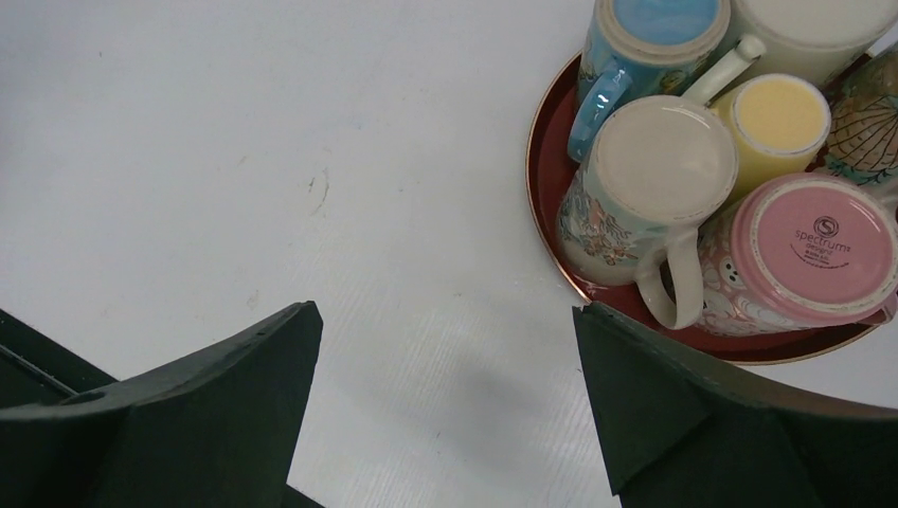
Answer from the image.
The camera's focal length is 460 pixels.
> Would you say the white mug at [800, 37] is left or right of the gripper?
Right
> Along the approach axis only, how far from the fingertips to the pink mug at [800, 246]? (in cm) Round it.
~8 cm
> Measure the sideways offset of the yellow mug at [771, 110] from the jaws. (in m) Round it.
Right: 0.20 m
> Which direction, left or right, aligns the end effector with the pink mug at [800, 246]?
Right
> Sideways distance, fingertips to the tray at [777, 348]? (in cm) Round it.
Right: 24 cm
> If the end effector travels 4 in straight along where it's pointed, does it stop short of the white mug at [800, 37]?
Yes
